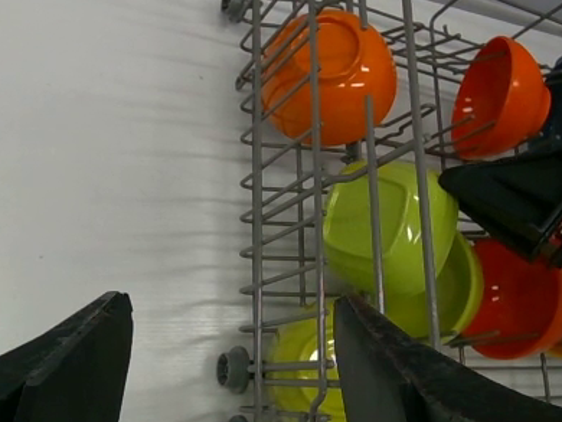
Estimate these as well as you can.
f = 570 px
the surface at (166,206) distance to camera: 45.5 cm
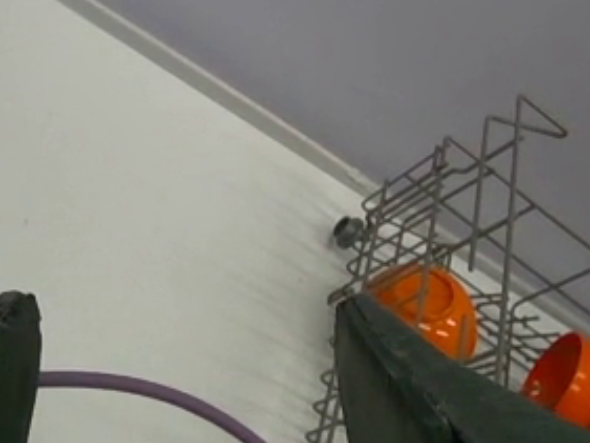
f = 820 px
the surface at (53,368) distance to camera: 60.6 cm
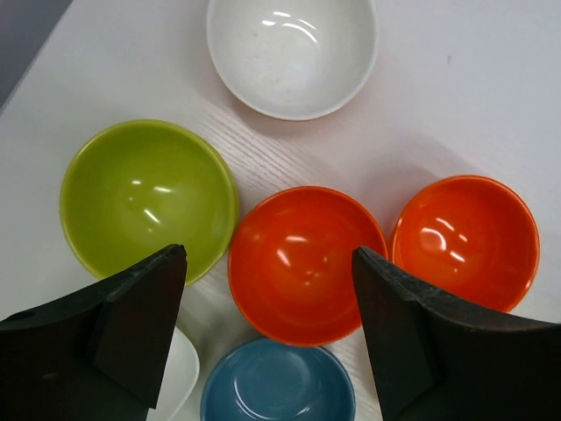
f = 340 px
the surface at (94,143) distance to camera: 21.2 cm
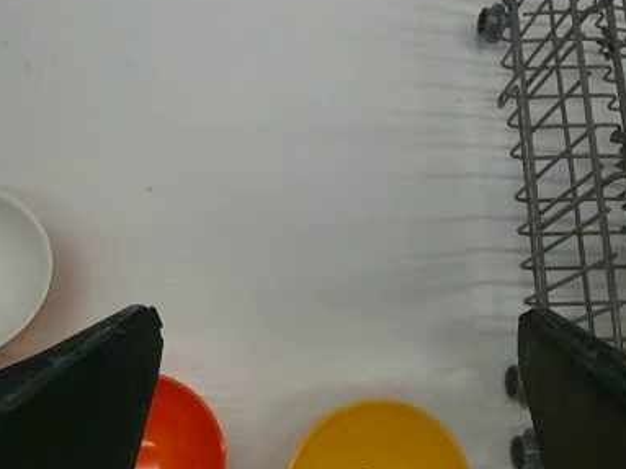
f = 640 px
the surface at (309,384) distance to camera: 46.9 cm
